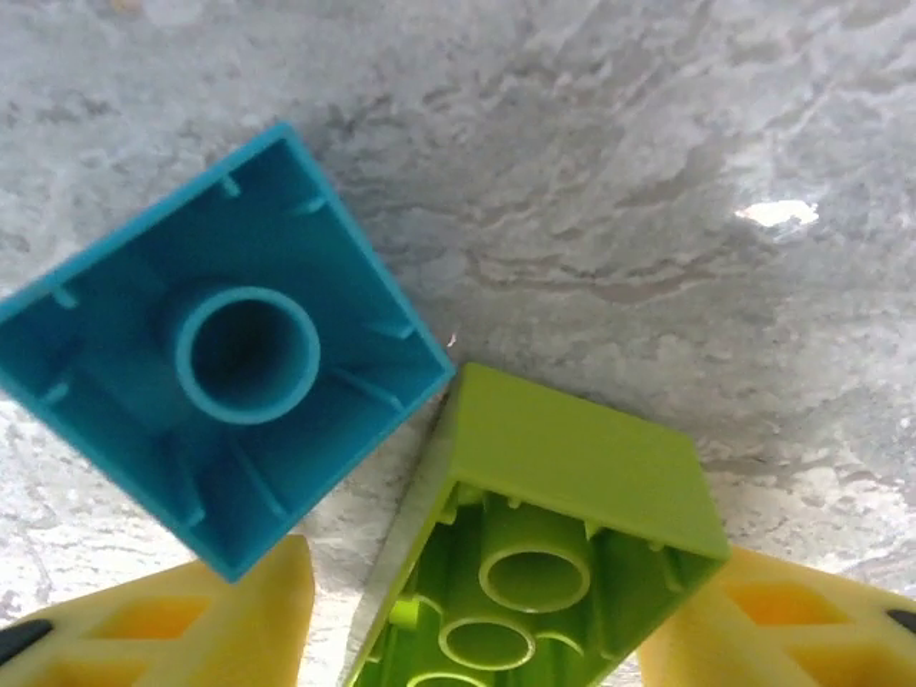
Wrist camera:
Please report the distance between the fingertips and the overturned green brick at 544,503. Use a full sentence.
Measured at the fingertips, my distance to the overturned green brick at 544,503 is 4.3 cm.
